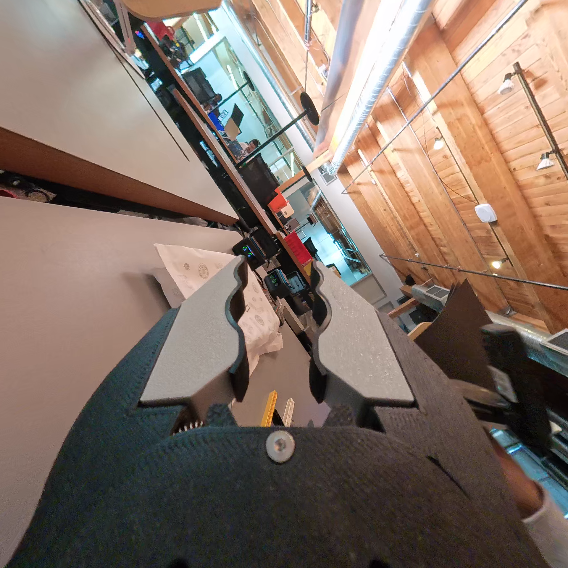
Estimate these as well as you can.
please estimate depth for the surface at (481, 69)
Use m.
About 2.534 meters.
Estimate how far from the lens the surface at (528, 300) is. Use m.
Looks like 3.883 meters.
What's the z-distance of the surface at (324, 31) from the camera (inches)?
I'd estimate 162.0 inches.
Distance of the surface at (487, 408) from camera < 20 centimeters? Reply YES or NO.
NO
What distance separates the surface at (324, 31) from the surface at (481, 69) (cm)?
roughly 296.4 centimeters
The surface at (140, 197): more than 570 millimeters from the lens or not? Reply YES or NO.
NO
